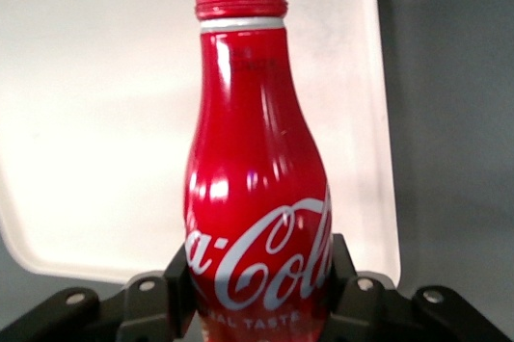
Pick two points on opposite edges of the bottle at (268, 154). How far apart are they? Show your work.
Actual span ~ 4.0 cm
Endpoints: (189, 154), (319, 154)
Span in the image = 319 - 189 = 130 px
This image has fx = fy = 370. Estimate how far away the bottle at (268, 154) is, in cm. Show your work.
Depth = focal length * actual span / span in the image = 370 * 4.0 / 130 = 11.4 cm
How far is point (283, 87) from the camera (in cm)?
11.0
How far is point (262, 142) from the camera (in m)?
0.106
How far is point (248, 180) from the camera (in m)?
0.105
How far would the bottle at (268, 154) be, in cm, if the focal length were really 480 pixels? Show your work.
Depth = focal length * actual span / span in the image = 480 * 4.0 / 130 = 14.8 cm
